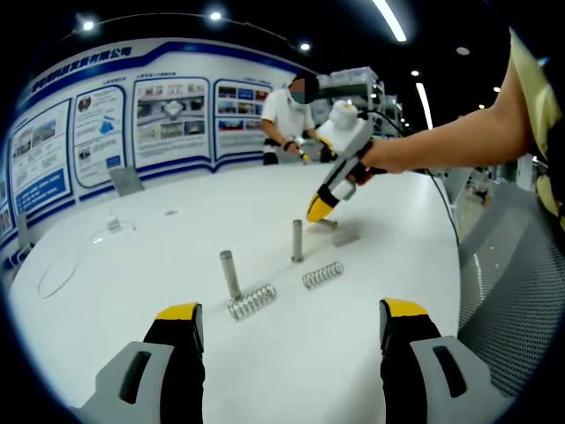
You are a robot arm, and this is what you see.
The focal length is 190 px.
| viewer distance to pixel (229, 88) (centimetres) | 196 |
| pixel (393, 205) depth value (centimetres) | 48 |
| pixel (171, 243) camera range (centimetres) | 29 |
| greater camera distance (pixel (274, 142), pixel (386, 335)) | pixel (274, 142) |
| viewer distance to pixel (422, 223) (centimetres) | 36 |
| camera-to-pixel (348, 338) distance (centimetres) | 14 |
